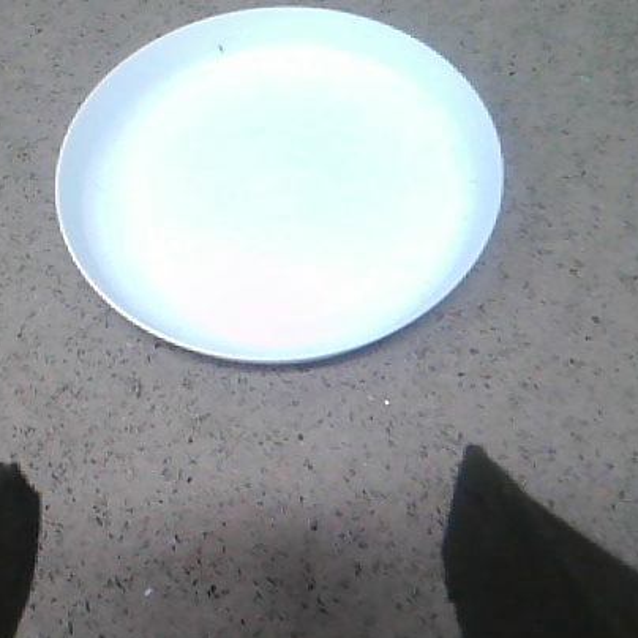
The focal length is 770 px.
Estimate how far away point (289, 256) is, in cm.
32.5
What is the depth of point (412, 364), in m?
0.299
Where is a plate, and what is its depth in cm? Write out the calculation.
Pixel: (280, 180)
Edges: (56, 185), (501, 185)
Apparent size = 501 - 56 = 445 px
Real size: about 18.4 cm
Depth = focal length * real size / apparent size = 770 * 18.4 / 445 = 31.8 cm
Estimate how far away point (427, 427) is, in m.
0.285
